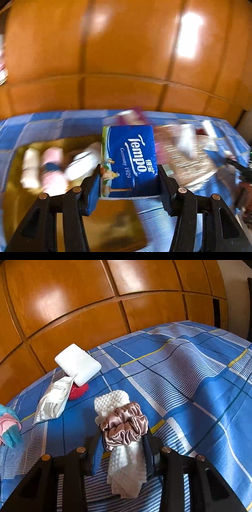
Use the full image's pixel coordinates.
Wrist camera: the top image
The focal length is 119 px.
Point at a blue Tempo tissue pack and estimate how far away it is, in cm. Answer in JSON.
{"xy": [129, 161], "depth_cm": 10.3}
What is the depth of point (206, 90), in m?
0.590
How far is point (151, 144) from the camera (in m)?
0.111
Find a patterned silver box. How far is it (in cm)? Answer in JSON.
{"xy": [186, 161], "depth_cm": 21.1}
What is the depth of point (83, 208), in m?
0.062
